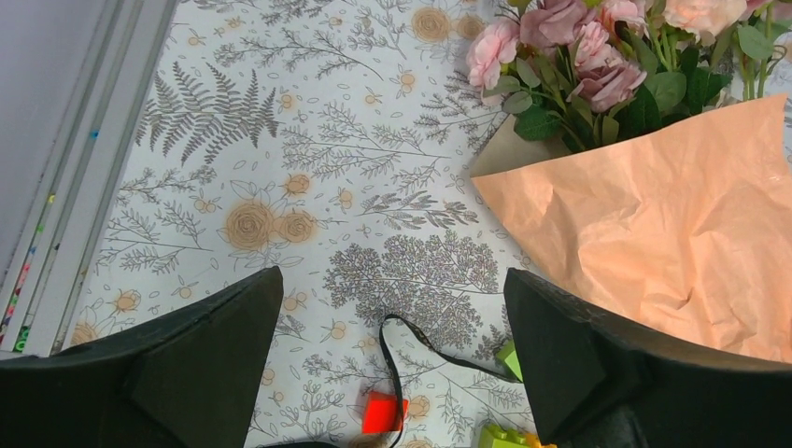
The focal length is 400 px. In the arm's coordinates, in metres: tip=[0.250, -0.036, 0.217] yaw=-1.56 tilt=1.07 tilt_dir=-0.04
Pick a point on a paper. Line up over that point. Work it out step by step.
Paper: pixel (647, 219)
Where the gripper would land: (373, 295)
Offset right in the picture ~ 0.195 m
Offset up in the picture ~ 0.053 m
Picture right, in the arm's axes = (cos(yaw), sin(yaw)) = (cos(-1.56), sin(-1.56)) = (0.011, -1.000)
Picture up, in the arm's axes = (-sin(yaw), cos(yaw)) = (1.000, 0.011)
Move = offset right * picture right + offset up * picture up = 0.195 * (0.011, -1.000) + 0.053 * (1.000, 0.011) = (0.055, -0.194) m
New position = tip + move = (0.250, -0.036) + (0.055, -0.194) = (0.305, -0.230) m
Distance to move = sqrt(0.055**2 + (-0.194)**2) = 0.202 m
Lined up before moving (within 0.02 m)? 0.202 >= 0.02, so no
